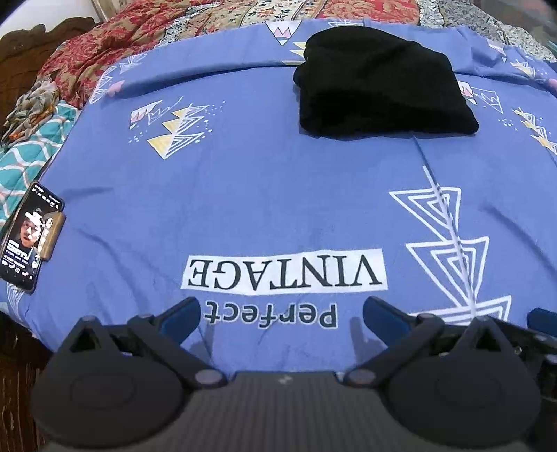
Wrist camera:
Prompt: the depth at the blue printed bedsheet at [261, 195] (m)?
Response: 0.249

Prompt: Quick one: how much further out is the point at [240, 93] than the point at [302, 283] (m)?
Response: 0.180

